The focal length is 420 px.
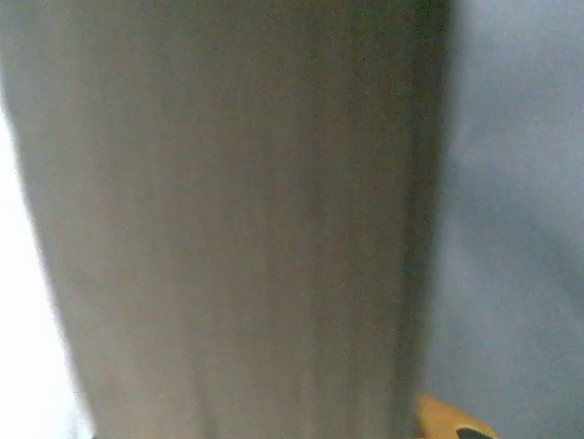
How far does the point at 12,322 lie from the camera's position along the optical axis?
186 mm

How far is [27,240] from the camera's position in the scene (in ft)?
0.606

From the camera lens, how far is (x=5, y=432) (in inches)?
7.61

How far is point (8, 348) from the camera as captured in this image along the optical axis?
0.187 m

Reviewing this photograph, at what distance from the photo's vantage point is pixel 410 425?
6.4 centimetres

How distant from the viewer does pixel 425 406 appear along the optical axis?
0.069m

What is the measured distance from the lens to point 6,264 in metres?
0.180

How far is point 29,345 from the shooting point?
0.194m

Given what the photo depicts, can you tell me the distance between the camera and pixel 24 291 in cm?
18.7
